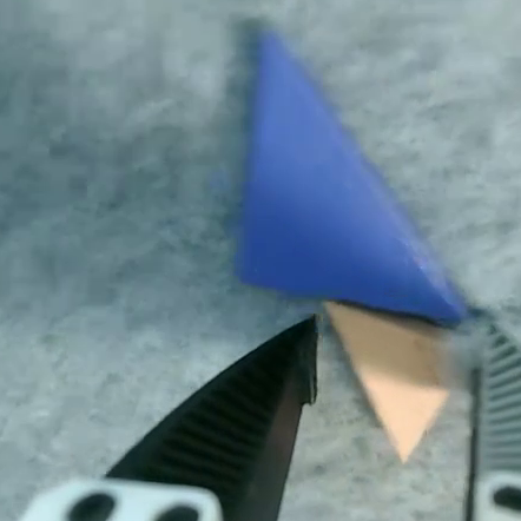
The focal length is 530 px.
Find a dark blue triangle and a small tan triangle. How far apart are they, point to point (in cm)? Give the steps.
Dark blue triangle: at (315, 210), depth ~ 10.3 cm
Small tan triangle: at (397, 368), depth ~ 12.0 cm
Gap across the image ~ 3.9 cm
Depth gap = 12.0 - 10.3 = 1.7 cm
Straight-line distance = sqrt(gap across the image**2 + depth gap**2) = sqrt(3.9**2 + 1.7**2) = 4.3 cm
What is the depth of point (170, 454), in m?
0.087
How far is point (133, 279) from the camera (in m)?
0.116
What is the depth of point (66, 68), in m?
0.096
